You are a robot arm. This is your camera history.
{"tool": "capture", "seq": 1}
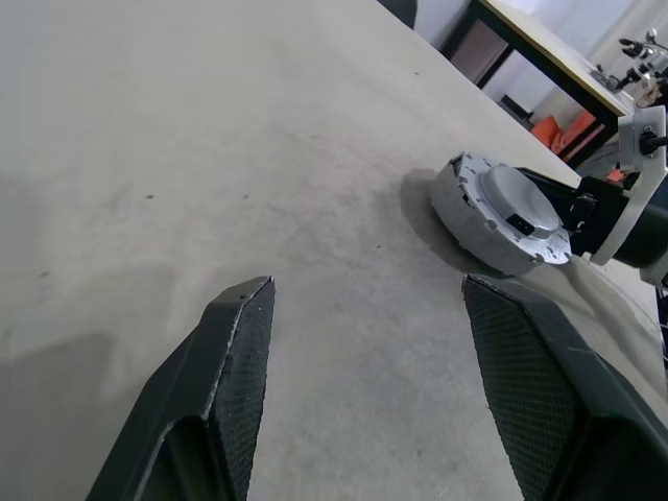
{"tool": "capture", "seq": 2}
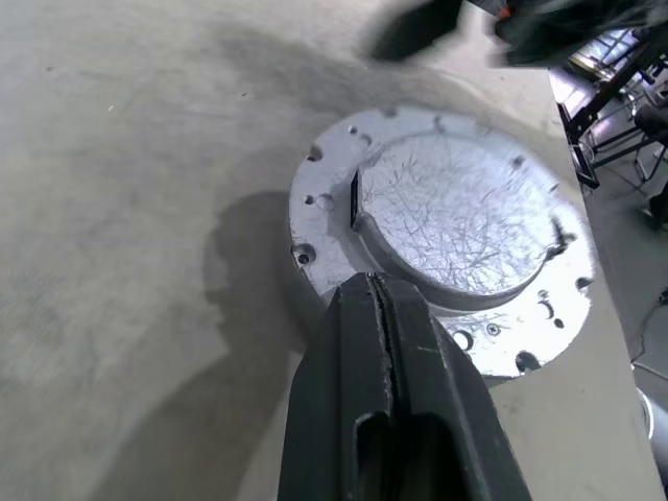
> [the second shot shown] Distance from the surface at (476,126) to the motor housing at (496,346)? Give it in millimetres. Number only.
80
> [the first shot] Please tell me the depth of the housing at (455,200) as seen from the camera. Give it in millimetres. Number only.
244
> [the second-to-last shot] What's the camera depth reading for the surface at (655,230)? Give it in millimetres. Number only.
263
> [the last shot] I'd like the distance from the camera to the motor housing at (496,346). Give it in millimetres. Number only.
106
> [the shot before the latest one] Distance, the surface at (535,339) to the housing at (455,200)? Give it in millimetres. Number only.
183
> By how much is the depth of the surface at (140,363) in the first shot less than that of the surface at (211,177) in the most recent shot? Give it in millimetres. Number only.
24
